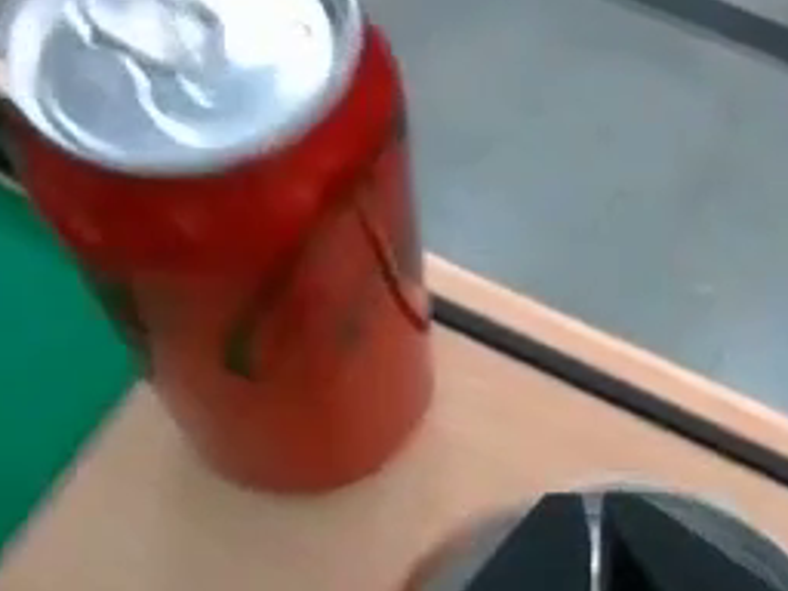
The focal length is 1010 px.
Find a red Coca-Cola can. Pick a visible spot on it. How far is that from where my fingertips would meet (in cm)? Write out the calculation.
Where the fingertips would meet: pixel (611, 547), depth ≈ 10.9 cm
Red Coca-Cola can: pixel (201, 69), depth ≈ 15.1 cm
Forward = object depth - fingertip depth = 15.1 - 10.9 = 4.2 cm
Right of the fingertips ≈ -5.8 cm
Down from the fingertips ≈ -6.5 cm
Total distance = √(forward² + right² + down²) = √(4.2² + (-5.8)² + (-6.5)²) = 9.7 cm
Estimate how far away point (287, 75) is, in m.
0.151
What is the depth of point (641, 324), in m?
1.262
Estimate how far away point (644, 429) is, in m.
0.259
